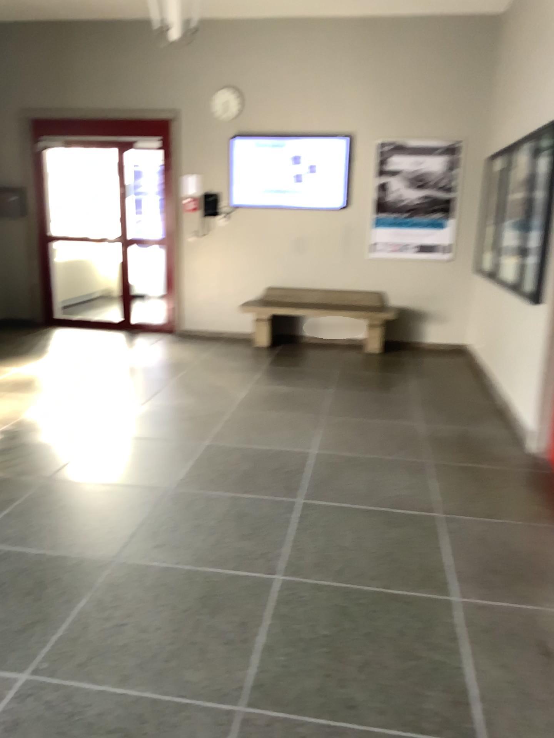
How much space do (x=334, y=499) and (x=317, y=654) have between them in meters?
1.14

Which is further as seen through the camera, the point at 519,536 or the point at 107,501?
the point at 107,501

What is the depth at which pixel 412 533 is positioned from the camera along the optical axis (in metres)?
2.78

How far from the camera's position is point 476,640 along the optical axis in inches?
82.7

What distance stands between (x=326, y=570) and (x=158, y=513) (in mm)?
890

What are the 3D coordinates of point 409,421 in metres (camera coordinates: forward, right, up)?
(4.29, 0.92, -0.38)

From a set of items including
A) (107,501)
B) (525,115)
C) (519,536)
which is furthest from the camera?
(525,115)

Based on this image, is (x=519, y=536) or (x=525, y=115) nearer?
(x=519, y=536)

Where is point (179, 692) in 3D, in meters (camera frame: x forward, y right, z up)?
(1.84, -0.30, -0.98)

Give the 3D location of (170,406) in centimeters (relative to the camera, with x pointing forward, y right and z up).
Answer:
(445, -79, -29)

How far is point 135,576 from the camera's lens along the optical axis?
2.40 m

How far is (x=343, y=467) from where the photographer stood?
3486 millimetres

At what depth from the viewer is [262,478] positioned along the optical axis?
10.8 feet

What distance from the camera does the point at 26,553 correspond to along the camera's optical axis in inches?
101

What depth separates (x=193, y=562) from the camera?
2.51 meters

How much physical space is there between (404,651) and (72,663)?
108cm

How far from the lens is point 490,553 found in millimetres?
2627

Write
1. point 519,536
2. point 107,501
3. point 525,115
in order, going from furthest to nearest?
point 525,115 → point 107,501 → point 519,536

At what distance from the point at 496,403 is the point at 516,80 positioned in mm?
2587

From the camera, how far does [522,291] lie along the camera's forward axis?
434 cm

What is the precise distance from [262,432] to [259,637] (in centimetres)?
195

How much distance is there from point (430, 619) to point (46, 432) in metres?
2.73
